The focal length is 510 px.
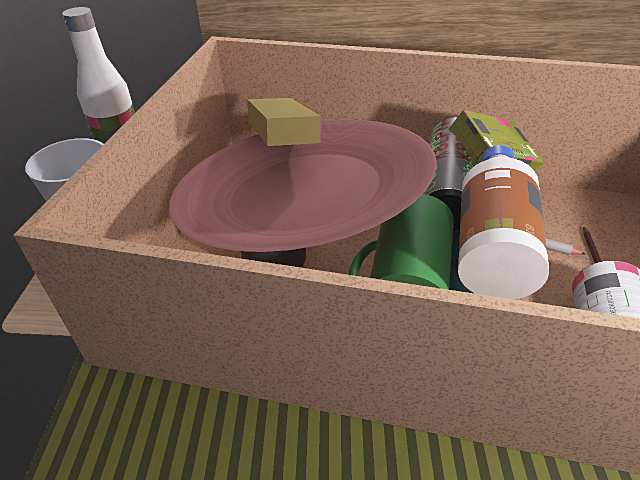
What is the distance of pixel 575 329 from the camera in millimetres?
317

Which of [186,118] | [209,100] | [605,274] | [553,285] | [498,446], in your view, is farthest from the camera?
[209,100]

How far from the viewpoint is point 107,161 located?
0.467 m

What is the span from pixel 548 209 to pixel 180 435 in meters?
0.511

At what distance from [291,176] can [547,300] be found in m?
0.302

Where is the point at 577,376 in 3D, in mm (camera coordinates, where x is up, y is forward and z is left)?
(-93, 346, -176)

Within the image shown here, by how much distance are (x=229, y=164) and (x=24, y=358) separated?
131.7 centimetres

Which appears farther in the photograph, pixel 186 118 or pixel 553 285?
pixel 186 118

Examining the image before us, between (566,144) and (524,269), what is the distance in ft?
1.103

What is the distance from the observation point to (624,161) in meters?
0.646

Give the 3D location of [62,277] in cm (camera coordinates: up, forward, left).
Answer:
(-3.0, 40.6, 20.6)

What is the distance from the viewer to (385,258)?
0.439 metres

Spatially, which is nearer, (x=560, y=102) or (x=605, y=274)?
(x=605, y=274)

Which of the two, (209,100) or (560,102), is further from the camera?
(209,100)

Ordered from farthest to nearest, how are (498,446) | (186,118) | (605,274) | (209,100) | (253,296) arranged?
(209,100) → (186,118) → (605,274) → (498,446) → (253,296)

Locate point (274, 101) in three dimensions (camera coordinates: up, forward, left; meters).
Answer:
(0.160, 0.584, 0.052)

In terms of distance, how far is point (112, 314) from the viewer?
1.398 ft

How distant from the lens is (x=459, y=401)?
398mm

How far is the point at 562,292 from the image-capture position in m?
0.549

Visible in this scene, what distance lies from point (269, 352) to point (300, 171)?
198 millimetres

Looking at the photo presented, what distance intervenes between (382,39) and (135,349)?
2.659 ft

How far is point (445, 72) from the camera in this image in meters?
0.621

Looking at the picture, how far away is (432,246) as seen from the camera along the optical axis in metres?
0.439
